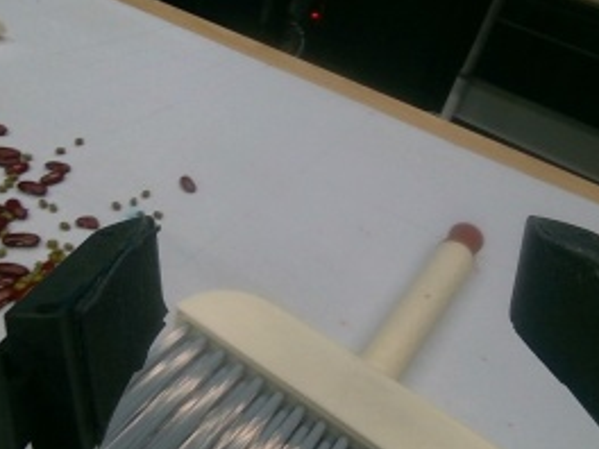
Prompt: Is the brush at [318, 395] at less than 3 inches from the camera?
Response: No.

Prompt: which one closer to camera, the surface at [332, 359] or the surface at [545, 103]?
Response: surface at [332, 359]

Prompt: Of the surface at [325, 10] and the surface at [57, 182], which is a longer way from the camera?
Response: surface at [325, 10]

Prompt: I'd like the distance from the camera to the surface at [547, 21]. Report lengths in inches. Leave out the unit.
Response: 55.8

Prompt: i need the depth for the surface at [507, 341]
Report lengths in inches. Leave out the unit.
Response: 10.3

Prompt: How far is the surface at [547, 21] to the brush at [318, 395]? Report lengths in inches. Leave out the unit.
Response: 61.6

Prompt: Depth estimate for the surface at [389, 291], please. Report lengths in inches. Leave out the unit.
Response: 10.7

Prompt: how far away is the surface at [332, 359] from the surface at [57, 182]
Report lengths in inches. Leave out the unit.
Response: 7.5

